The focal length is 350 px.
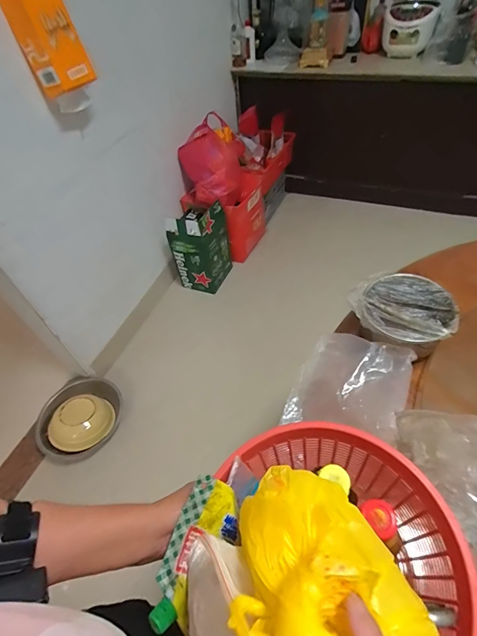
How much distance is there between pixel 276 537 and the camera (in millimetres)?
260

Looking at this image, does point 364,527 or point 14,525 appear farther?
point 14,525

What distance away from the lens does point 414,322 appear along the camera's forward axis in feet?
1.947

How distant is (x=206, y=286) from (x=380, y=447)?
1.381 metres

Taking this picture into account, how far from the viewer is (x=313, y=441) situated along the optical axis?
497 mm

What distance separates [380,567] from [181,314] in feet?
5.134

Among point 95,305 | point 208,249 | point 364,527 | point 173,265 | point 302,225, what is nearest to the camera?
point 364,527

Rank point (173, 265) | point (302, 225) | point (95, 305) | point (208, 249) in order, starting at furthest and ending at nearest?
point (302, 225) → point (173, 265) → point (208, 249) → point (95, 305)

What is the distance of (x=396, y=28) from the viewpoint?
5.566ft

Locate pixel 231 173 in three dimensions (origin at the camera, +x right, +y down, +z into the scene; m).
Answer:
(-0.031, -0.670, 1.625)

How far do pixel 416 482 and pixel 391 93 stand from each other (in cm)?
199.0

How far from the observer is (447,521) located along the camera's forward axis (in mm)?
386

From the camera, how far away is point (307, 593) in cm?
20.3

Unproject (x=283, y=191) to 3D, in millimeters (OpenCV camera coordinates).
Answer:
(287, -802, 2209)

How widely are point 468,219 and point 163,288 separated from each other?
1.716 meters

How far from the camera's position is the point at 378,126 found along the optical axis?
1.910 metres

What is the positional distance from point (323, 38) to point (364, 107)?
1.277 feet

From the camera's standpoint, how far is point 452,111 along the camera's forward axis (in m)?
1.736

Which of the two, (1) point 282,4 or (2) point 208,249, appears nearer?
(2) point 208,249

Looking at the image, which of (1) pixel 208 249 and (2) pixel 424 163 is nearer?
(1) pixel 208 249

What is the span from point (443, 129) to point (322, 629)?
2.204m

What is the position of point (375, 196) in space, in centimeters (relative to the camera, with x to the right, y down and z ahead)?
(85.0, -75.5, 217.1)

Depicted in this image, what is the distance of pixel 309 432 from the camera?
47.2 cm
